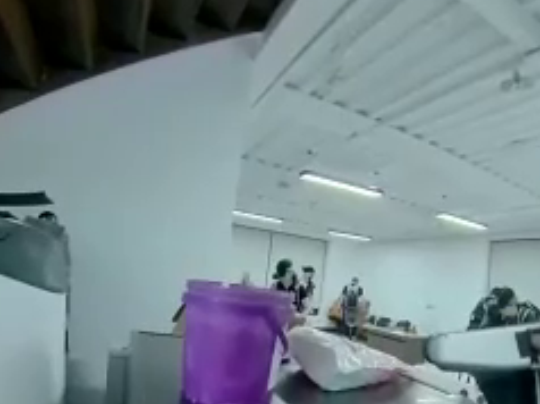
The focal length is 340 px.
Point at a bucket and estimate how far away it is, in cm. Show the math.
Location: (228, 343)
Opposite edges: (182, 346), (284, 346)
Apparent span = 284 - 182 = 102 px
Physical span ≈ 14.1 cm
Depth = focal length * physical span / apparent span = 340 * 14.1 / 102 = 47.0 cm
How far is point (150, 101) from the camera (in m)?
1.684
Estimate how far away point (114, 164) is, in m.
1.629
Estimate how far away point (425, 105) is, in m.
2.525
